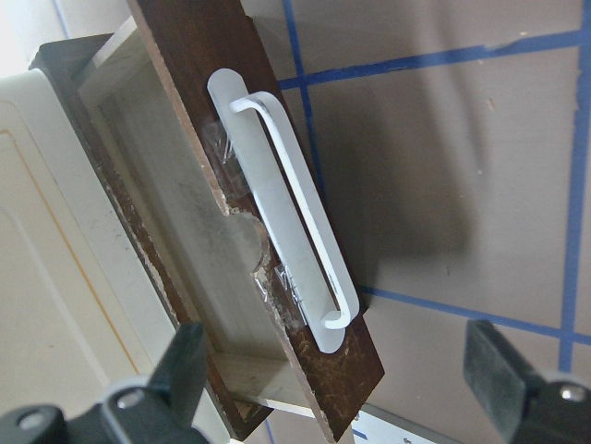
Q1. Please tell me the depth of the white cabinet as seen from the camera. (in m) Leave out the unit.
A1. 0.299

